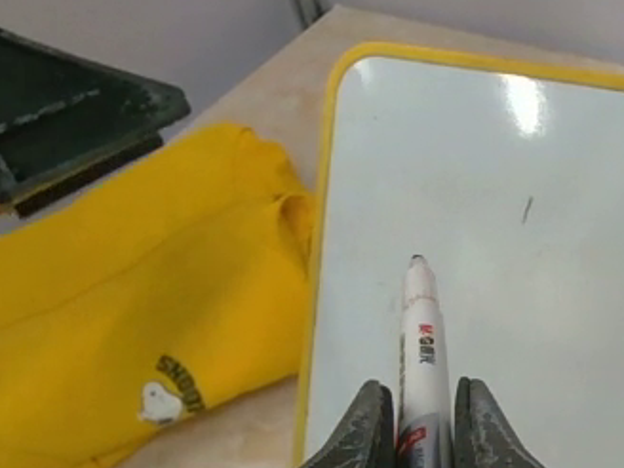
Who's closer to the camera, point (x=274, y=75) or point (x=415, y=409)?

Point (x=415, y=409), I think.

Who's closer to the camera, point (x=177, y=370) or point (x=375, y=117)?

Point (x=375, y=117), I think.

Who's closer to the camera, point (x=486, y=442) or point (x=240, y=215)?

Point (x=486, y=442), I think.

